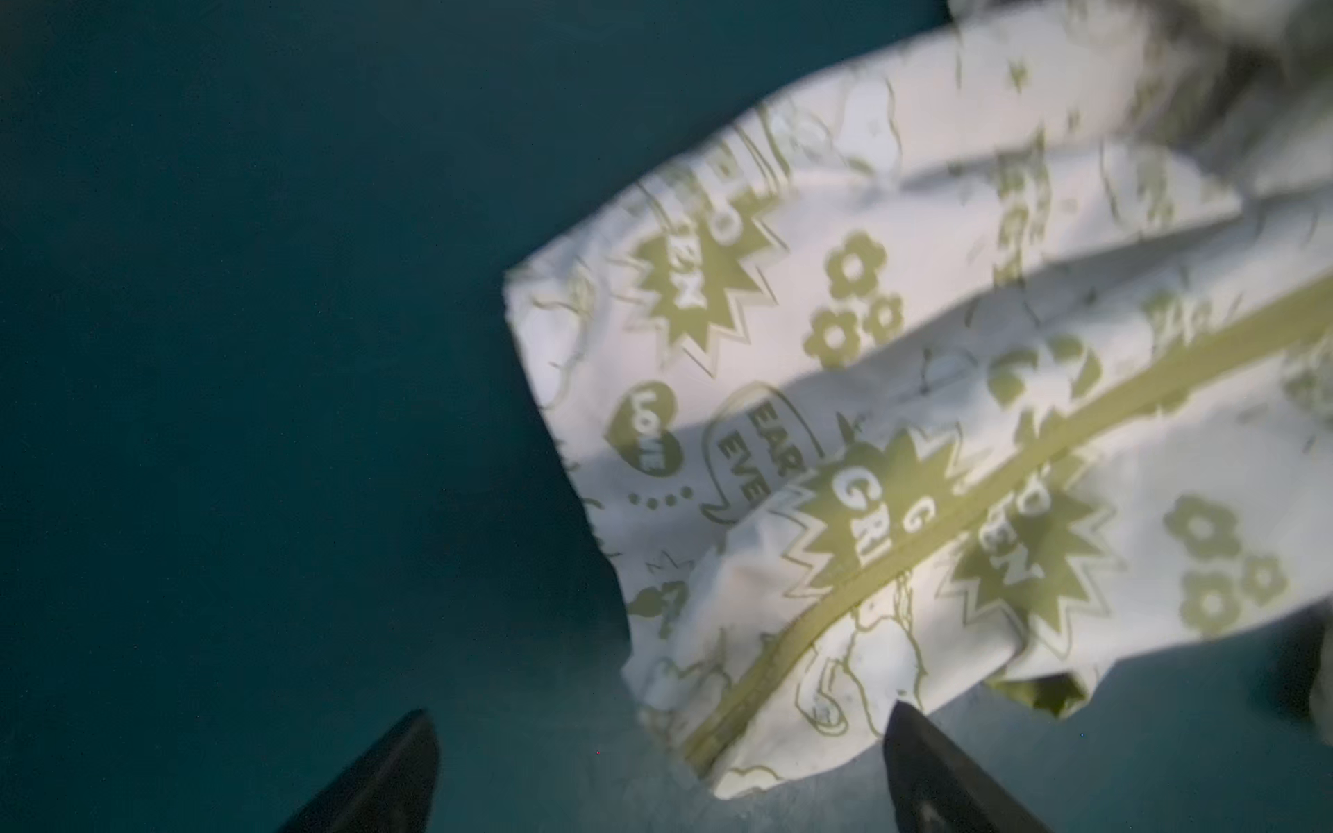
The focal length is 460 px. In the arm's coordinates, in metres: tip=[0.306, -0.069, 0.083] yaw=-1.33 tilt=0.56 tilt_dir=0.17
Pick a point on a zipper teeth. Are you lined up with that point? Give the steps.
Zipper teeth: at (1104, 414)
Spot straight below the gripper: (645, 660)
Gap right in the image ≈ 0.133 m
Gap up in the image ≈ 0.065 m
Image right, in the arm's axes = (cos(yaw), sin(yaw)) = (cos(-1.33), sin(-1.33)) = (0.238, -0.971)
Image up, in the arm's axes = (-sin(yaw), cos(yaw)) = (0.971, 0.238)
Move = gap right × image right + gap up × image up = 0.133 × (0.238, -0.971) + 0.065 × (0.971, 0.238) = (0.095, -0.114) m
Goal = tip + move = (0.306, -0.069) + (0.095, -0.114) = (0.401, -0.183) m
Distance to move = √(0.095² + (-0.114)²) = 0.148 m
Lined up (within 0.02 m)? 0.148 ≥ 0.02, so no
